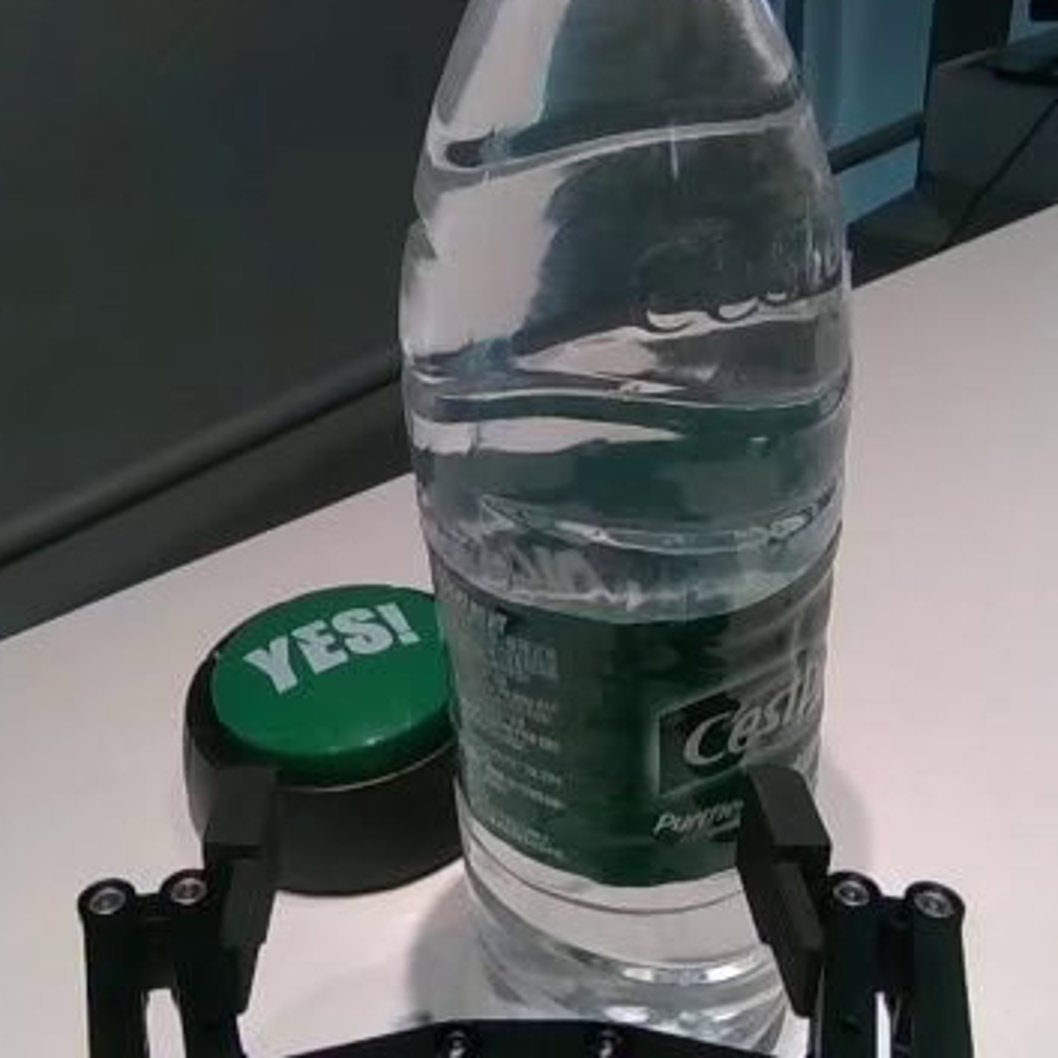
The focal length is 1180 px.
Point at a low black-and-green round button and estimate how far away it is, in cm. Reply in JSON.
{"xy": [328, 717], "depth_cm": 26.9}
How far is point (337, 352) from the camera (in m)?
0.797
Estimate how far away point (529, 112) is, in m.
0.137
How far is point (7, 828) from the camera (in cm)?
30.2
